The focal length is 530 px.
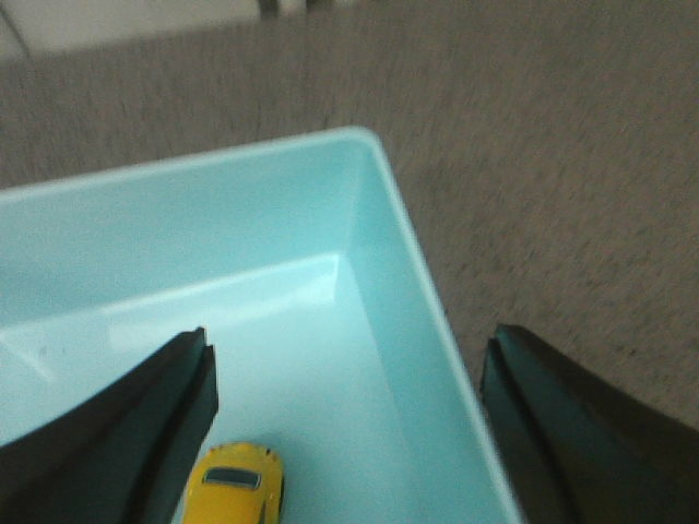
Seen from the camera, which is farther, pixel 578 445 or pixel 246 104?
pixel 246 104

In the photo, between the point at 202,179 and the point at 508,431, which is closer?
the point at 508,431

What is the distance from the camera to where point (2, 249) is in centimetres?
26.3

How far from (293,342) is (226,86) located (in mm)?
232

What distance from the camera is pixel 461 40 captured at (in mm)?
493

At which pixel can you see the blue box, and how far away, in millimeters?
(371, 197), 283 millimeters

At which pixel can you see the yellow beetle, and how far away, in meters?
(232, 485), 0.255 meters

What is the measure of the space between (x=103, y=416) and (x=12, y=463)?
0.014 m

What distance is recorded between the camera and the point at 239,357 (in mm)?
318

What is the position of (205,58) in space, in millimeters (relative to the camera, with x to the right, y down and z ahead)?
(-122, -152, 456)

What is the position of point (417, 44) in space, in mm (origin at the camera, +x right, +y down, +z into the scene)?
(61, -175, 487)

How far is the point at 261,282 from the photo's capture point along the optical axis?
1.128ft

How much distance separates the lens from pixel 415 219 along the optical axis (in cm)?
38.3

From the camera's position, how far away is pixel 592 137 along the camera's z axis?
437 millimetres

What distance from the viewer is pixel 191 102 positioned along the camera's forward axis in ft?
1.413

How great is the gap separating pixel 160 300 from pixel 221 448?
0.339ft

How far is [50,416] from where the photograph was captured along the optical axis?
0.967ft

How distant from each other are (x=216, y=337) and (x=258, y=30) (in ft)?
0.957

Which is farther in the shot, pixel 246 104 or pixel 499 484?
pixel 246 104
